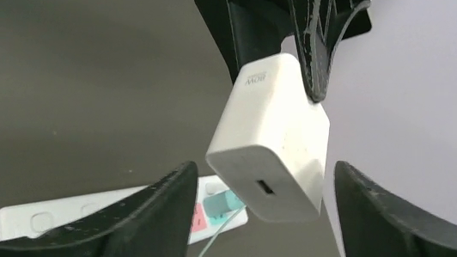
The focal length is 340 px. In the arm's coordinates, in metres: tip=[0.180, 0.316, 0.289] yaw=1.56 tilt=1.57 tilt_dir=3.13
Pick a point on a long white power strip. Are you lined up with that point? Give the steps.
Long white power strip: at (51, 219)
Spot straight below the gripper: (265, 169)
Gap right in the image ≈ 0.005 m (measured parallel to the ground, though from here the point appears left of the landing spot)
Gap up in the image ≈ 0.045 m (measured parallel to the ground, though from here the point appears below the landing spot)
Image right, in the arm's axes = (cos(yaw), sin(yaw)) = (cos(1.56), sin(1.56)) = (0.011, 1.000)
Image up, in the arm's axes = (-sin(yaw), cos(yaw)) = (-1.000, 0.011)
Move = gap right * image right + gap up * image up = 0.005 * (0.011, 1.000) + 0.045 * (-1.000, 0.011) = (-0.045, 0.005) m
New position = tip + move = (0.180, 0.316) + (-0.045, 0.005) = (0.135, 0.321) m
Length of the move = sqrt((-0.045)^2 + 0.005^2) = 0.045 m
Lined up (within 0.02 m)? 0.045 >= 0.02, so no
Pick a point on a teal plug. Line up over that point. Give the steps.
Teal plug: at (221, 200)
Spot straight below the gripper: (265, 169)
Gap right in the image ≈ 0.170 m (measured parallel to the ground, though from here the point appears left of the landing spot)
Gap up in the image ≈ 0.120 m (measured parallel to the ground, though from here the point appears below the landing spot)
Image right, in the arm's axes = (cos(yaw), sin(yaw)) = (cos(1.56), sin(1.56)) = (0.011, 1.000)
Image up, in the arm's axes = (-sin(yaw), cos(yaw)) = (-1.000, 0.011)
Move = gap right * image right + gap up * image up = 0.170 * (0.011, 1.000) + 0.120 * (-1.000, 0.011) = (-0.118, 0.171) m
New position = tip + move = (0.180, 0.316) + (-0.118, 0.171) = (0.062, 0.487) m
Length of the move = sqrt((-0.118)^2 + 0.171^2) = 0.208 m
Already lined up (within 0.02 m)? 0.208 >= 0.02, so no
